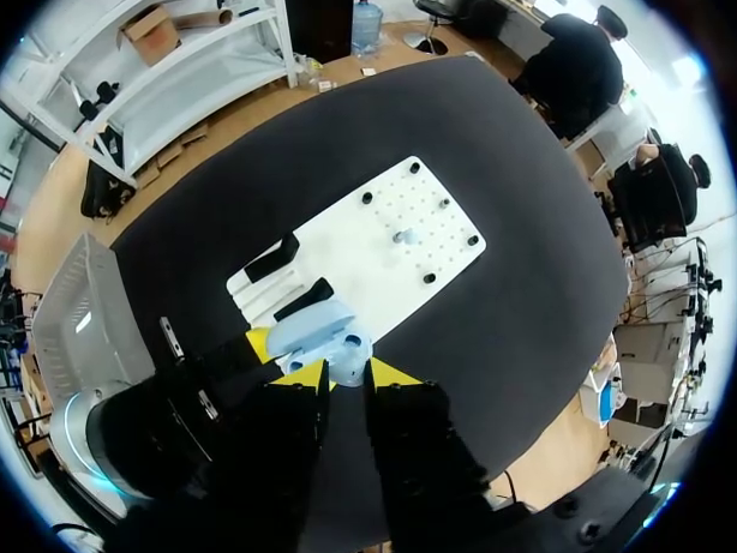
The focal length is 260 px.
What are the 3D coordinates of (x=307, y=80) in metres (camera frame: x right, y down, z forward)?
(-0.329, -1.115, 1.099)

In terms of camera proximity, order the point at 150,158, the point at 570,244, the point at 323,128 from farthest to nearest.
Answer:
the point at 150,158, the point at 570,244, the point at 323,128

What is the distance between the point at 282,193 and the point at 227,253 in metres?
0.102

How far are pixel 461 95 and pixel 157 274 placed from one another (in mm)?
580

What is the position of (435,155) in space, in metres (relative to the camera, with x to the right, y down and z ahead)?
(0.098, -0.174, 0.328)

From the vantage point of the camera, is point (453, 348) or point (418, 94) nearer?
point (453, 348)

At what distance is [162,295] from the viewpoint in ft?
0.849

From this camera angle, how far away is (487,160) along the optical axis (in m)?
0.340

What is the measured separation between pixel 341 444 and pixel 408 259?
243 mm

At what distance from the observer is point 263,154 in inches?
11.78

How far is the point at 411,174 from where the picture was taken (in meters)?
0.313

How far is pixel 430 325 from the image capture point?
11.61 inches

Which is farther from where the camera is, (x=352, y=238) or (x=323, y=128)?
(x=323, y=128)

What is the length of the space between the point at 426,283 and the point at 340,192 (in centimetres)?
15.3

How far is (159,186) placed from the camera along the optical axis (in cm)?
97.5

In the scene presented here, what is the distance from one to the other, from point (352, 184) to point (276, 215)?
102mm

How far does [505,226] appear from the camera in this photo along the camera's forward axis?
0.327 m

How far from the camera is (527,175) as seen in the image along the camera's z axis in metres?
0.348

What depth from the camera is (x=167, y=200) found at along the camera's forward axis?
275mm

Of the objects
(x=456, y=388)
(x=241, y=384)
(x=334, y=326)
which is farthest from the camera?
(x=456, y=388)

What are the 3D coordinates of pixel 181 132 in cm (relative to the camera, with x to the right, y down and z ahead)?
(-99.8, -77.9, 92.6)

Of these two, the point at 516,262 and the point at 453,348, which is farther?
the point at 516,262

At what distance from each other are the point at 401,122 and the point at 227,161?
0.262m
